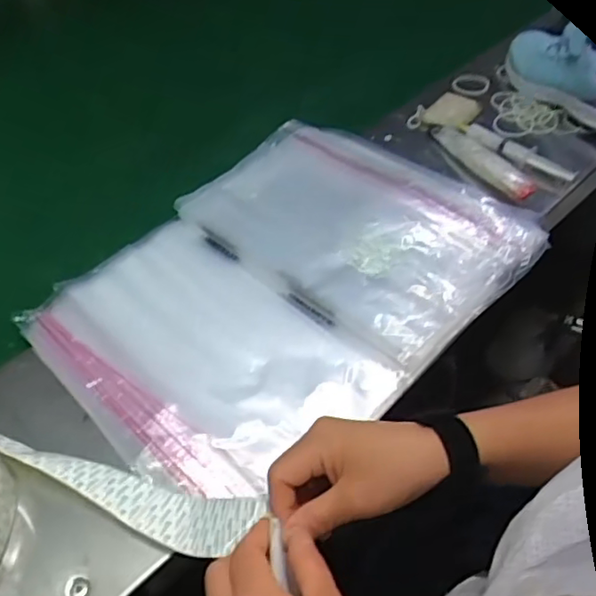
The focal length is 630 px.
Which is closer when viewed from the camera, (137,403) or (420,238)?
(137,403)

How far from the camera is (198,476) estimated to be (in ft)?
1.544

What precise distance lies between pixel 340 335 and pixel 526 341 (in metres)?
0.848

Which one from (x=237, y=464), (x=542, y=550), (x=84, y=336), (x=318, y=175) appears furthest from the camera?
(x=318, y=175)

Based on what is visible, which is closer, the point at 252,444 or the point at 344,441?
the point at 344,441

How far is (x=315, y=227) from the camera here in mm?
614

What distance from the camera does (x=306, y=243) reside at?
601mm

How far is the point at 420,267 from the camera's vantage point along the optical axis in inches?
22.54

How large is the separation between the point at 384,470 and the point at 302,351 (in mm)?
176

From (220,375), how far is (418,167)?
322 mm

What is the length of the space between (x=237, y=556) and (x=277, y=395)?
0.180m

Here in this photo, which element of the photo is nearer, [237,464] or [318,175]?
[237,464]

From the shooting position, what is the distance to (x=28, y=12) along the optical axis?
1271 mm

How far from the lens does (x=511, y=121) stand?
74.9 cm

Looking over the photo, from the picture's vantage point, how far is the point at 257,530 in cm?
37.1

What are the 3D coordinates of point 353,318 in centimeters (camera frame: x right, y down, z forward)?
(4.8, 1.8, 54.3)

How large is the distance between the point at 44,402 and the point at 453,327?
353 millimetres

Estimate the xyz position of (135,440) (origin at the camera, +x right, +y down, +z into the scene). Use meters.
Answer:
(-0.128, 0.112, 0.493)

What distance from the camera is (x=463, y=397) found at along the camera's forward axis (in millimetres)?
1288

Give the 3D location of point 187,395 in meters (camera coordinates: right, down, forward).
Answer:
(-0.091, 0.080, 0.516)

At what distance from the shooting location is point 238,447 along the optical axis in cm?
48.9

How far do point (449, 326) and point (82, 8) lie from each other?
1.206m

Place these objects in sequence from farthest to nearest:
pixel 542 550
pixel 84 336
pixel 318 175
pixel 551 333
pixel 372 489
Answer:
pixel 551 333 → pixel 318 175 → pixel 84 336 → pixel 372 489 → pixel 542 550
